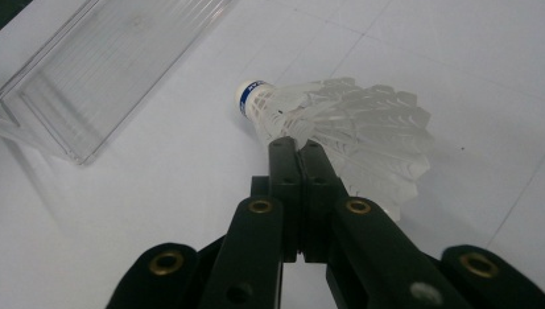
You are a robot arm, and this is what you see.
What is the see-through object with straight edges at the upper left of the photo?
It looks like a clear plastic tray or container.
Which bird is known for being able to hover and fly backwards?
The hummingbird is known for hovering and flying backwards.
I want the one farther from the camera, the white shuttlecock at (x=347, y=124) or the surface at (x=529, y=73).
surface at (x=529, y=73)
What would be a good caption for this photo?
A black gripper reaches towards a white shuttlecock on a pale tabletop.
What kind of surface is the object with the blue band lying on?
It is lying on a flat white surface with thin lines on it.
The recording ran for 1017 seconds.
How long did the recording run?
The recording ran for 1017 seconds.
